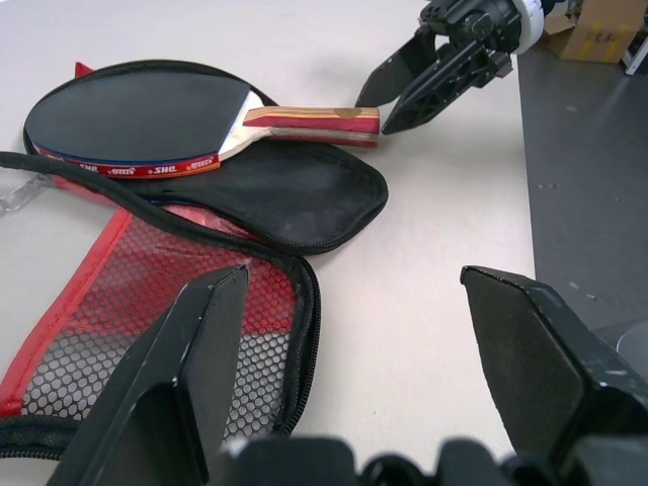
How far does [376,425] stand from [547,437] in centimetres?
11.3

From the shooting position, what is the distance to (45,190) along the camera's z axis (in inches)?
9.63

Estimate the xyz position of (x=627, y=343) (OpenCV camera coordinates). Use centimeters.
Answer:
(24.8, 8.1, 32.3)

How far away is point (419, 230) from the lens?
252 millimetres

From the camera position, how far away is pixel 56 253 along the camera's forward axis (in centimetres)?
21.4

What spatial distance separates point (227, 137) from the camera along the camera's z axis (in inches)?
10.81

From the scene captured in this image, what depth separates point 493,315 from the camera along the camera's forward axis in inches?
3.51

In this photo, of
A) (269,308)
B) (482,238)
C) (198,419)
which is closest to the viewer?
(198,419)

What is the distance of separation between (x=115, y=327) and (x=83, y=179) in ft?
0.32

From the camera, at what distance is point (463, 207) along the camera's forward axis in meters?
0.27

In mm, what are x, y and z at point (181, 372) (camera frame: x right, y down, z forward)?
(-22, 19, 60)

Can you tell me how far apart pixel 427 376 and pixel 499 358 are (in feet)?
0.36

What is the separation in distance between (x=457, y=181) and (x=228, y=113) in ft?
0.57

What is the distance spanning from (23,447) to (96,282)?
7.4 centimetres

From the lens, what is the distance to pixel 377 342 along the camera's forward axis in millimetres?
196

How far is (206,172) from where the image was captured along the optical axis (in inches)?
10.24

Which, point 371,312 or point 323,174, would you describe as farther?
point 323,174

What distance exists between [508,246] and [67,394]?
9.60 inches

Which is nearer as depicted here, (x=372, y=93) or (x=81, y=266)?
(x=81, y=266)

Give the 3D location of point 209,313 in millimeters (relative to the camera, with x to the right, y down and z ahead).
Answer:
(-21, 12, 72)

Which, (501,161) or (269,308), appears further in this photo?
(501,161)

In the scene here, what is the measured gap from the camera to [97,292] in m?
0.19

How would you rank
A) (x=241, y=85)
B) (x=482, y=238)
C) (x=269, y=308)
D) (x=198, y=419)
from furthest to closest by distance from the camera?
(x=241, y=85), (x=482, y=238), (x=269, y=308), (x=198, y=419)
